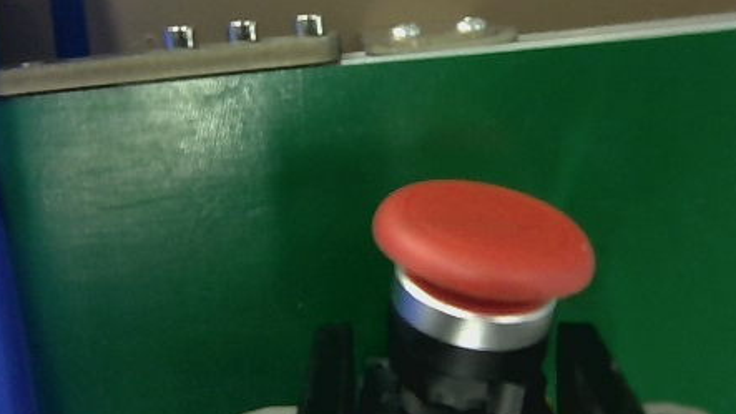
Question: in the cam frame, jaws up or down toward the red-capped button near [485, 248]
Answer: up

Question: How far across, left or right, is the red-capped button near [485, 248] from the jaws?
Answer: right 0.4 cm

